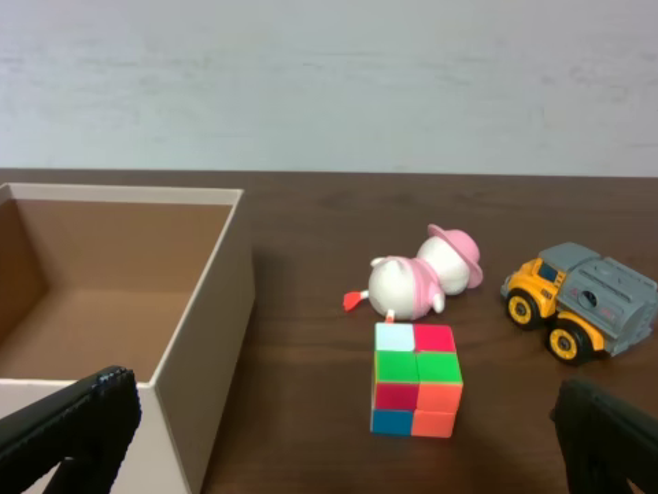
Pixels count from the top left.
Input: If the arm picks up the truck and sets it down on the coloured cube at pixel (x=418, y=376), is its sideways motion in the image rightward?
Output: no
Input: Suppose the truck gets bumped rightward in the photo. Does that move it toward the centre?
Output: no
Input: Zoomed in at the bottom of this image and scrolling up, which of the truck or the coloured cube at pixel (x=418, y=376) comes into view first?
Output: the coloured cube
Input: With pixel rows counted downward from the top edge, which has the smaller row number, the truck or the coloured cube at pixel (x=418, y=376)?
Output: the truck
